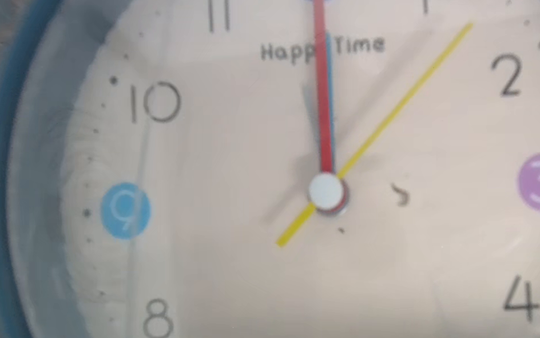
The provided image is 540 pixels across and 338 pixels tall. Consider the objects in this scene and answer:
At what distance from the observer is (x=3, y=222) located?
0.086 meters

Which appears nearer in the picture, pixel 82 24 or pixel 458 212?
pixel 458 212

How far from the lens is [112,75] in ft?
0.317

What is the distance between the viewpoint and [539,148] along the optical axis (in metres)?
0.069

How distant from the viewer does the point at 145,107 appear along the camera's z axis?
0.311 ft

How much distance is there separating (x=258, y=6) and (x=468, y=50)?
0.046 metres

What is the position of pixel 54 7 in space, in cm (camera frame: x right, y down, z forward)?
(-4.1, -2.9, 9.4)

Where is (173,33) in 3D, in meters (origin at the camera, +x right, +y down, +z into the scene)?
(-0.020, -0.027, 0.095)

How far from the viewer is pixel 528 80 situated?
72 mm

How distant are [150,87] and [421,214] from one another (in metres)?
0.064

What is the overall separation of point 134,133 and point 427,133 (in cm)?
6.4

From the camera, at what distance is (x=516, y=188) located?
0.228 feet

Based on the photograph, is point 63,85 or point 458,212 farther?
point 63,85

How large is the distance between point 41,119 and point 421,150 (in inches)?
3.08

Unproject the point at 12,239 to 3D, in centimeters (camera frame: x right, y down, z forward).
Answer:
(-4.8, 1.4, 8.6)

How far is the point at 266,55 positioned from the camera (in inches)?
3.54

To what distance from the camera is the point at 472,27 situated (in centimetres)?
7.8

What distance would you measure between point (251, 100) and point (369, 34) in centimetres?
2.9

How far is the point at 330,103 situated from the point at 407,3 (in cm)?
2.6

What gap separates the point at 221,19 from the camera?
9.3 centimetres
